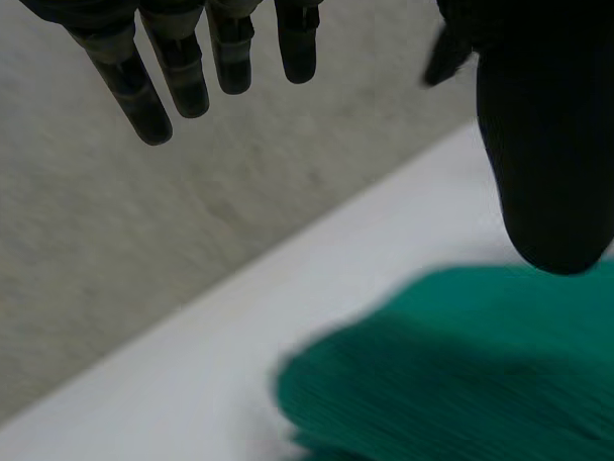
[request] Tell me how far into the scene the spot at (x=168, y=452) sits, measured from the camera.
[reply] 33.6 centimeters.
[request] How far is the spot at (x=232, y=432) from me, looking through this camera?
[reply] 31.8 centimeters.
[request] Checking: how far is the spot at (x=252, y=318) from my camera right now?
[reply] 51.6 centimeters.
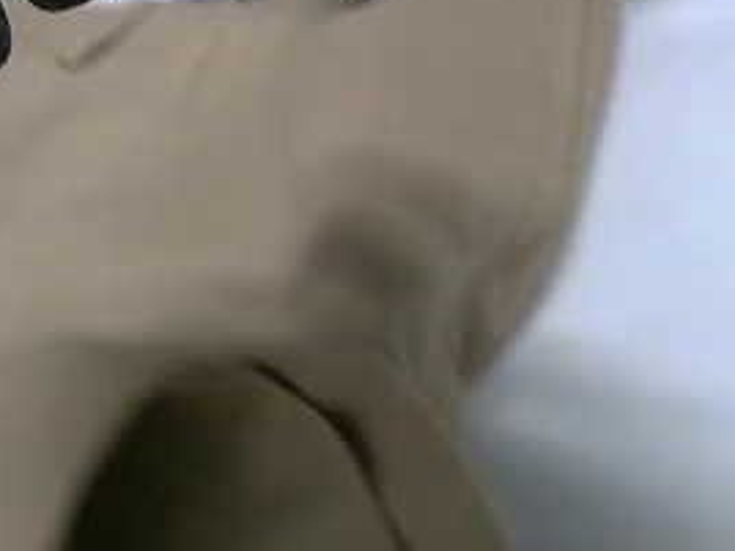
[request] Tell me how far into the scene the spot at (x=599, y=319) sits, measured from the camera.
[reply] 26.1 centimeters.
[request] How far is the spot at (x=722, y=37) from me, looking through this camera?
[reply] 31.1 centimeters.
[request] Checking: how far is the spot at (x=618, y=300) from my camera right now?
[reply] 26.2 centimeters.
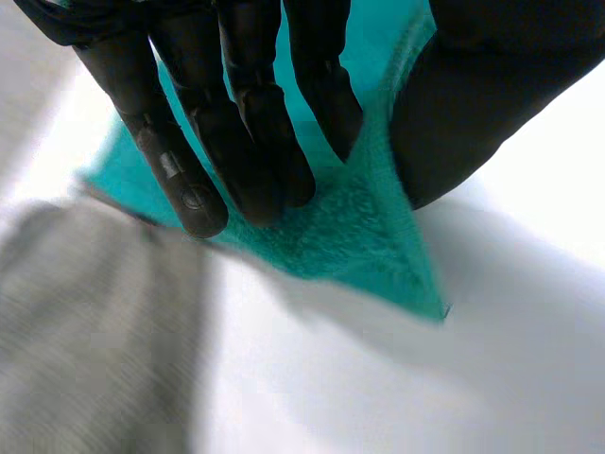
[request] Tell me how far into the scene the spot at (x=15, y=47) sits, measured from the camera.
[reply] 50.8 centimeters.
